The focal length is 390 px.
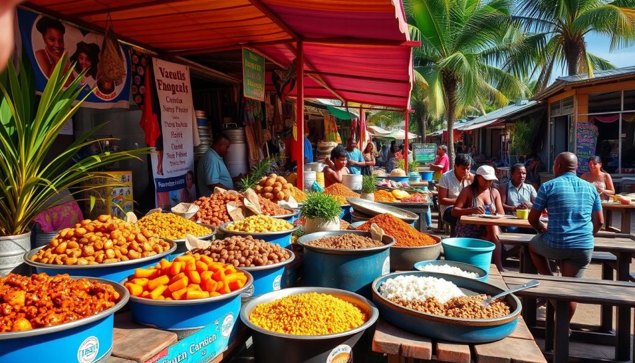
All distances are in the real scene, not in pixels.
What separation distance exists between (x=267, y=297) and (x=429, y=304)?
883 millimetres

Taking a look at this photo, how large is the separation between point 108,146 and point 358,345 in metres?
4.41

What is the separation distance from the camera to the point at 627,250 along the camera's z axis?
151 inches

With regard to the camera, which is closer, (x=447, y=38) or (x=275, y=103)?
(x=275, y=103)

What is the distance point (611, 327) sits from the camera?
374cm

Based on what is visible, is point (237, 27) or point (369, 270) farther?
point (237, 27)

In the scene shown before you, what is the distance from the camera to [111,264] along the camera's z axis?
77.5 inches

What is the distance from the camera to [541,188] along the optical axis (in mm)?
3889

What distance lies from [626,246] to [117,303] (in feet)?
15.0

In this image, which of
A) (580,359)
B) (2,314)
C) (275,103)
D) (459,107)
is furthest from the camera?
(459,107)

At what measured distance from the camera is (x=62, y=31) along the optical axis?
3762mm

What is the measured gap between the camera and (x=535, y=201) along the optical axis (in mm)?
3982

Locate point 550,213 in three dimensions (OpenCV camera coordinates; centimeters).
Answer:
(226, 31, 379)

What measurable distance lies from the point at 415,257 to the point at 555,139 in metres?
14.0

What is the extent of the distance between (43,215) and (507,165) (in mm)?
18586

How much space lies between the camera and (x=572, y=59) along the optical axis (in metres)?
14.6

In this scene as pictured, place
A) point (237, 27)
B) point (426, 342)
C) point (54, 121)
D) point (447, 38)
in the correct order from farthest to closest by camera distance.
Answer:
point (447, 38) > point (237, 27) > point (54, 121) > point (426, 342)

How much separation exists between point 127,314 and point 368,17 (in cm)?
293

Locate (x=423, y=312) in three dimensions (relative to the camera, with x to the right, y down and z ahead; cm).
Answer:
(53, 66, 197)

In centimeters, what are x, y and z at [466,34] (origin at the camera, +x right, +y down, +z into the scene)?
(525, -519, 1381)

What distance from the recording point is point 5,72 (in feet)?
8.35

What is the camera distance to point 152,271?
2.02 meters

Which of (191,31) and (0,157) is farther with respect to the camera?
(191,31)
